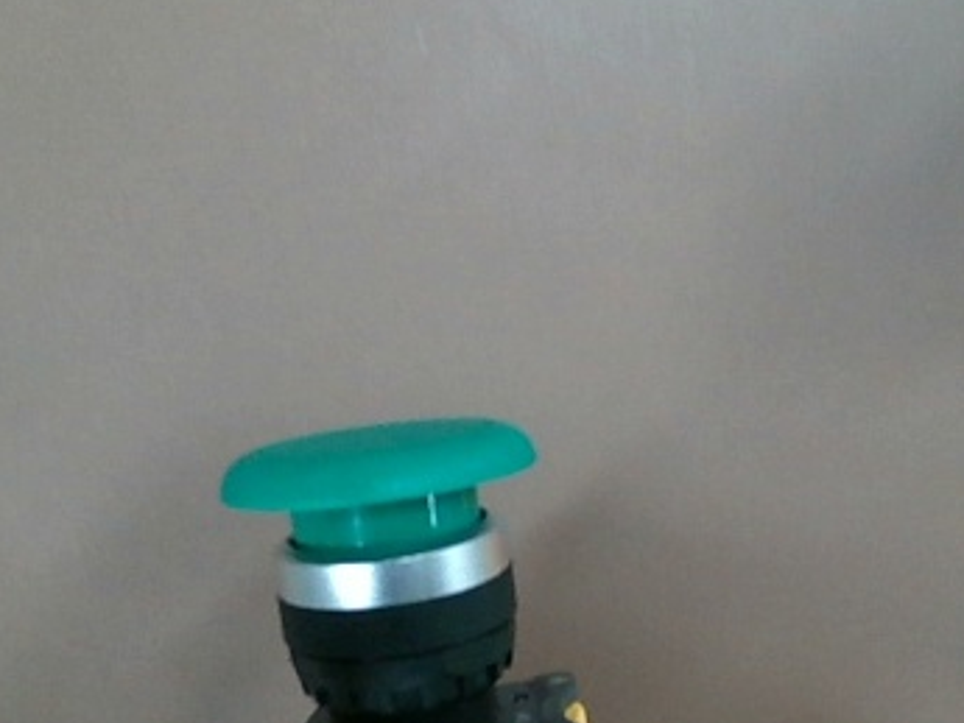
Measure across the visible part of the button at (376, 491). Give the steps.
True size ≈ 3.3 cm
Edges: (234, 507), (501, 478)
Size in the image = √((501 − 234)² + (507 − 478)²) = 269 px
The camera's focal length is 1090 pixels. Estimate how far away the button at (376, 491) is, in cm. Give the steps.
Depth = focal length × true size / size in the image = 1090 × 3.3 / 269 = 13.4 cm
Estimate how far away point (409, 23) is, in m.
0.300
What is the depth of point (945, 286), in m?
0.319
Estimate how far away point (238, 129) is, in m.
0.306
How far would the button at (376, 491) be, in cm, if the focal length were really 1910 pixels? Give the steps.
Depth = focal length × true size / size in the image = 1910 × 3.3 / 269 = 23.4 cm
